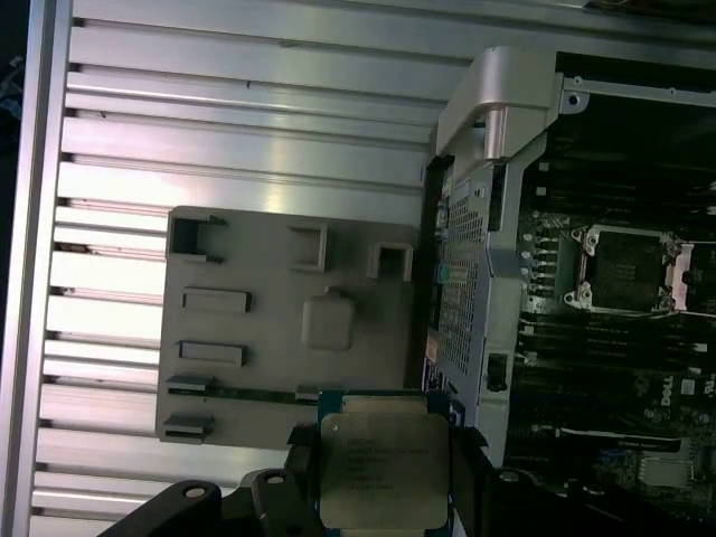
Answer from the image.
I need to know if the spot at pixel <158, 40> is closer than 60 centimeters to the camera.
yes

I need to know if the spot at pixel <340, 71> is closer than 60 centimeters to the camera.
yes

I need to know if the spot at pixel <338, 100> is closer than 18 centimeters to the camera.
no

I need to know if the spot at pixel <91, 265> is closer than 80 centimeters to the camera.
yes

